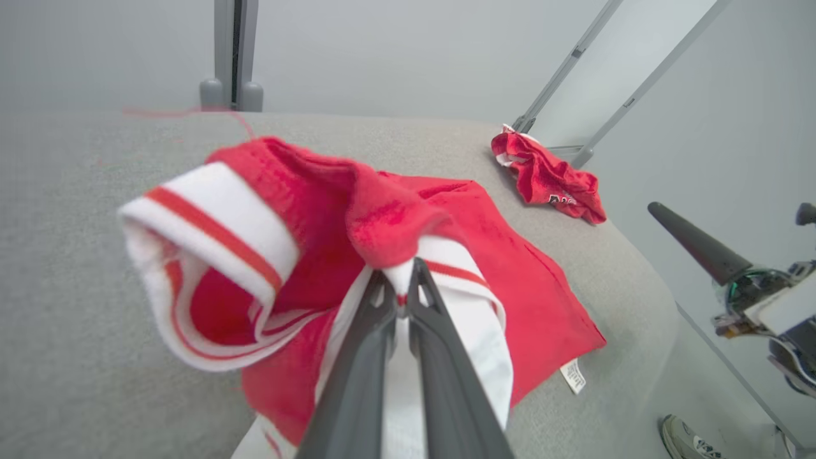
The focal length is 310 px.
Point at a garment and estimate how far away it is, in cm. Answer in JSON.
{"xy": [551, 183], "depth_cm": 43.6}
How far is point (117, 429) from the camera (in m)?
0.140
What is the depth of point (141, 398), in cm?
15.1
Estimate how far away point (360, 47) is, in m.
0.662
